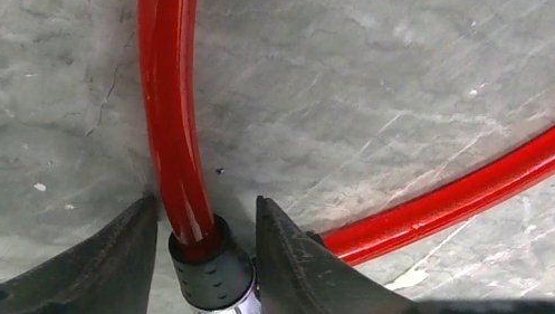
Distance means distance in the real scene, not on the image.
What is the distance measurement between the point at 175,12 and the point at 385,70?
64 mm

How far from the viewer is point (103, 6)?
0.105 metres

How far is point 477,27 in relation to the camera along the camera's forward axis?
13.8cm

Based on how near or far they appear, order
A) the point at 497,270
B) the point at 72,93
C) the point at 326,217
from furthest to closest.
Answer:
the point at 497,270 > the point at 326,217 > the point at 72,93

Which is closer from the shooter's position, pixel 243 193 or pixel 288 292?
pixel 288 292

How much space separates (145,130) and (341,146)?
0.061 metres

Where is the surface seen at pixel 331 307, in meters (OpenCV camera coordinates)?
(0.007, 0.021, 0.069)

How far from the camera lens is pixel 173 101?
0.115 meters

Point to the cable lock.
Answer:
(170,45)

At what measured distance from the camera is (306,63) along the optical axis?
0.427ft

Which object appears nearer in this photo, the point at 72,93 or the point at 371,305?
the point at 371,305

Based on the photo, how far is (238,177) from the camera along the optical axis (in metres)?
0.150

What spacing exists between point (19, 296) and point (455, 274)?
0.633 ft

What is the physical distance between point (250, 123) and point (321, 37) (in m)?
0.031

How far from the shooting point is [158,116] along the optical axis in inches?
4.59

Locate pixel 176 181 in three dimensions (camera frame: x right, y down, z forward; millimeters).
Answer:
(-27, 7, 128)

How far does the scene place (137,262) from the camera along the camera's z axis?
11.3cm

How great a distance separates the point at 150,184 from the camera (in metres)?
0.142
